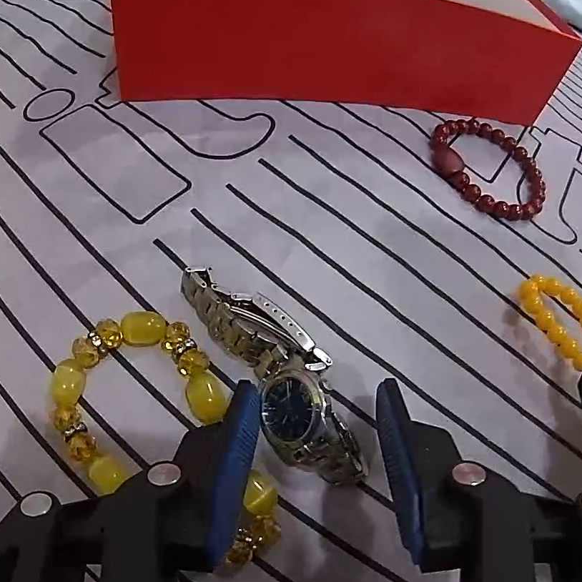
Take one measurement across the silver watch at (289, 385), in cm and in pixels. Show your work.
Actual size: about 6.5 cm
Opposite edges: (237, 293), (346, 483)
Size in pixels = sqrt((346 - 237)^2 + (483 - 293)^2) = 219 px
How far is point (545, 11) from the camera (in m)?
0.197
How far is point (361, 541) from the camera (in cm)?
10.9
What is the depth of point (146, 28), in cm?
14.6
